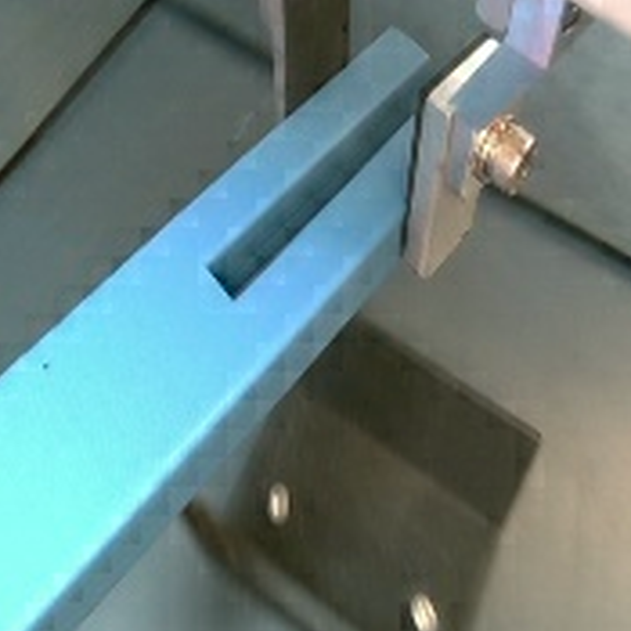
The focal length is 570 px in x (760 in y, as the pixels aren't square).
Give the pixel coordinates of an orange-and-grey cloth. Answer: There isn't an orange-and-grey cloth in this view.
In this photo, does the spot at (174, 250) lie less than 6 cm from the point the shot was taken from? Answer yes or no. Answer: No.
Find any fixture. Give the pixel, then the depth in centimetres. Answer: (384, 528), 26.9 cm
